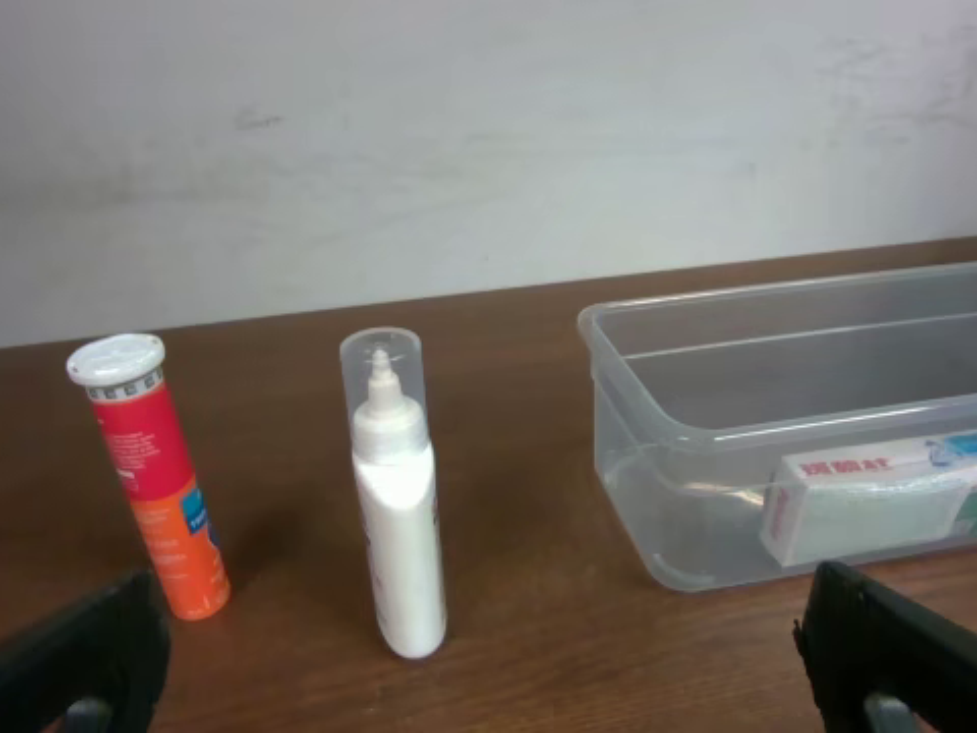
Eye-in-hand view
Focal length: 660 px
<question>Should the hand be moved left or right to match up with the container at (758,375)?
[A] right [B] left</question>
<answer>A</answer>
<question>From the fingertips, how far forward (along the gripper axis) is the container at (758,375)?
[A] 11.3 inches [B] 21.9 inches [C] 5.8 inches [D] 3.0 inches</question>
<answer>A</answer>
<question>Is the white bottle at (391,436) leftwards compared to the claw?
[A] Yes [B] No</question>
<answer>A</answer>
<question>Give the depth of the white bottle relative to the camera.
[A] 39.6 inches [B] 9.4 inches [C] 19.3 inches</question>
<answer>B</answer>
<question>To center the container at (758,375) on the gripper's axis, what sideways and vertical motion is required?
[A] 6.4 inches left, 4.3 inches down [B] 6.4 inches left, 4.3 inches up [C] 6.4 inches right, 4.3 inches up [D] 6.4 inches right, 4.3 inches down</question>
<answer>D</answer>
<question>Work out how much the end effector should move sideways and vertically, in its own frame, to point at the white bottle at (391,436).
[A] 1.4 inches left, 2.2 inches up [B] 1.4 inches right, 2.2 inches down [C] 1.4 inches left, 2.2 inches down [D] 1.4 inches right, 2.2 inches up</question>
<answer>C</answer>
